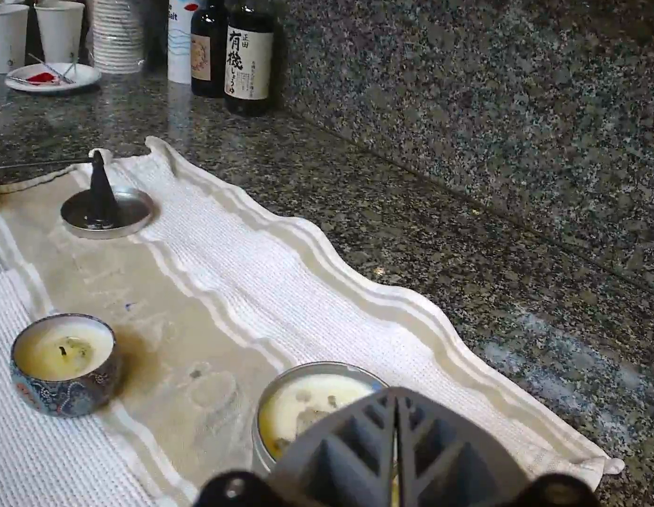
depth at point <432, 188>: 62.2cm
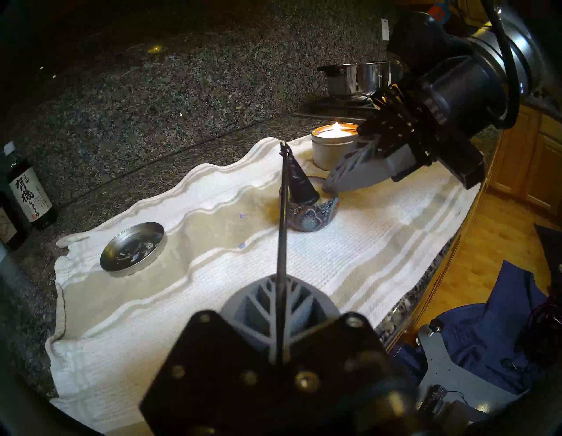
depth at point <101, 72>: 37.8cm
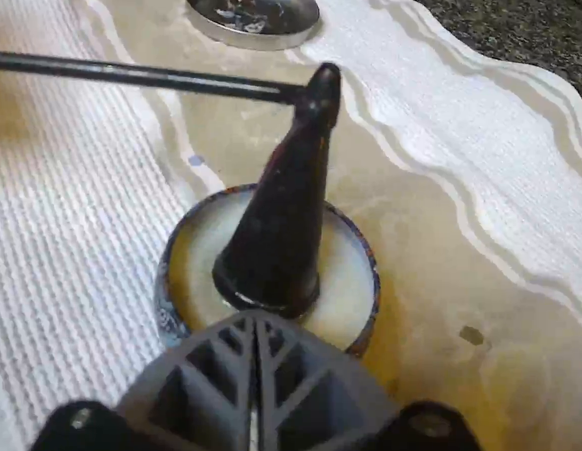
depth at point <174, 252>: 13.9cm
